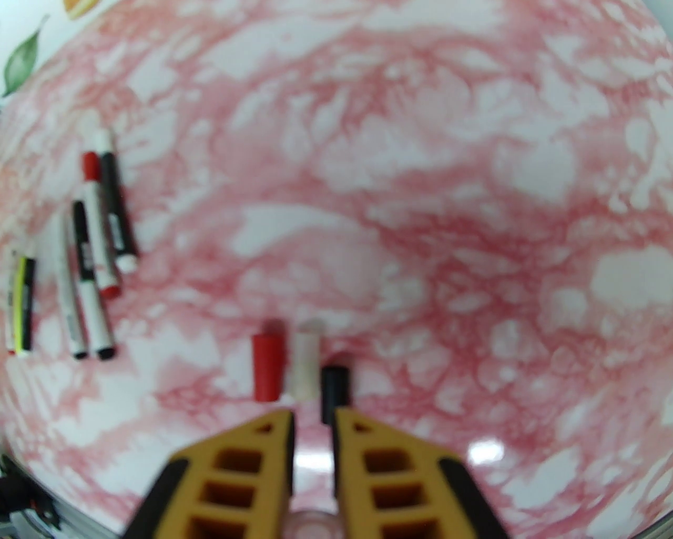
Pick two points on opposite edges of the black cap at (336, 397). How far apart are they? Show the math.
Real size ≈ 1.5 cm
Endpoints: (320, 397), (350, 397)
Apparent size = 350 − 320 = 30 px
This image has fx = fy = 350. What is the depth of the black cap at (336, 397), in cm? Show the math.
Distance from the camera = focal length × real size / apparent size = 350 × 1.5 / 30 = 17.5 cm
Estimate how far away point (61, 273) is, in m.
0.25
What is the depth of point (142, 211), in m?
0.24
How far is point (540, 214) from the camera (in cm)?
16.1
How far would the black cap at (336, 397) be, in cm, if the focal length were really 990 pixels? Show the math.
Distance from the camera = focal length × real size / apparent size = 990 × 1.5 / 30 = 49.5 cm
